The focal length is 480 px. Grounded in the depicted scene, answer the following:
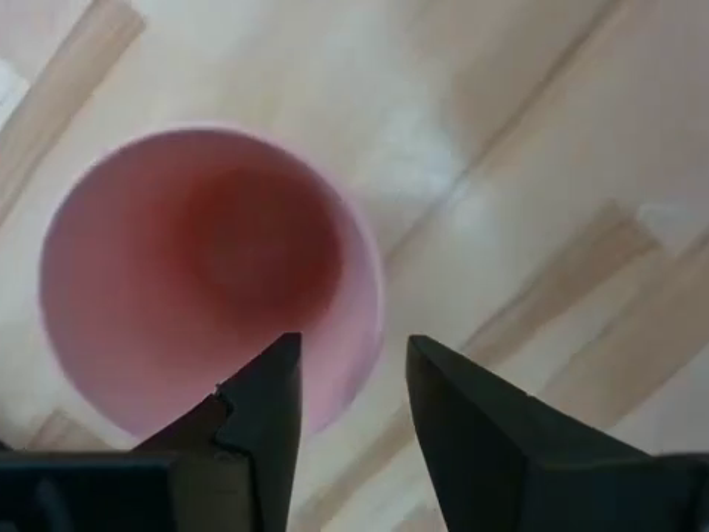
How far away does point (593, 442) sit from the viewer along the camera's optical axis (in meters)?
0.063

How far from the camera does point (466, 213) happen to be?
0.216 metres

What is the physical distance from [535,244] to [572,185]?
0.030 meters

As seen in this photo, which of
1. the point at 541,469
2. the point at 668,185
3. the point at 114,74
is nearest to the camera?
the point at 541,469

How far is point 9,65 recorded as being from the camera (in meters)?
0.187

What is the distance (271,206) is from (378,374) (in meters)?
0.094

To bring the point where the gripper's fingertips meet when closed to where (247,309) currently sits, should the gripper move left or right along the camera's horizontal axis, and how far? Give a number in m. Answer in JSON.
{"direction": "left", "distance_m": 0.047}

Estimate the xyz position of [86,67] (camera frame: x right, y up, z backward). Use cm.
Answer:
(-11.2, 8.3, -19.0)

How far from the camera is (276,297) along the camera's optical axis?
20.8cm

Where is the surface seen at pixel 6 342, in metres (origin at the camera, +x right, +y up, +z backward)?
(-0.164, -0.036, -0.210)

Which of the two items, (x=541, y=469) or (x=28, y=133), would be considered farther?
(x=28, y=133)

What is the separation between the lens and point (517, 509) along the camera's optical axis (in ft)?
0.203

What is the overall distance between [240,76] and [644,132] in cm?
17.4

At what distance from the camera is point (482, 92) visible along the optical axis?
20.6 cm

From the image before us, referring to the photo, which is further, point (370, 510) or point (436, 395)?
point (370, 510)

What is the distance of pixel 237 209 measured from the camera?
19.9 centimetres

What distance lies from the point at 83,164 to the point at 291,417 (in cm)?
17.1

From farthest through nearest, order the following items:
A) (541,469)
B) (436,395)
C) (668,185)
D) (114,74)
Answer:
(668,185)
(114,74)
(436,395)
(541,469)

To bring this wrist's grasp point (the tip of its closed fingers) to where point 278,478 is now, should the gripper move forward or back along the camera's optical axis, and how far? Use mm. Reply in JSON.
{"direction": "back", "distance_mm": 36}

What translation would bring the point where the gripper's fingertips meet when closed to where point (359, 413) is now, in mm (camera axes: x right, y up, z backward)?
(2, -50, -121)

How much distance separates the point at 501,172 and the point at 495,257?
0.038m

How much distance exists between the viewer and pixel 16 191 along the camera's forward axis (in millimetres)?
197

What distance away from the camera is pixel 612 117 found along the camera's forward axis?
21.3 cm

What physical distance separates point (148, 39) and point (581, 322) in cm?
22.8

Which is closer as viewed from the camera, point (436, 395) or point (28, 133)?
point (436, 395)

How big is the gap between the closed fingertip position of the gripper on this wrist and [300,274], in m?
0.102

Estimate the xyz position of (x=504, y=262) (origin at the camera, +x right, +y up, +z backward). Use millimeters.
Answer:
(67, 2, -222)
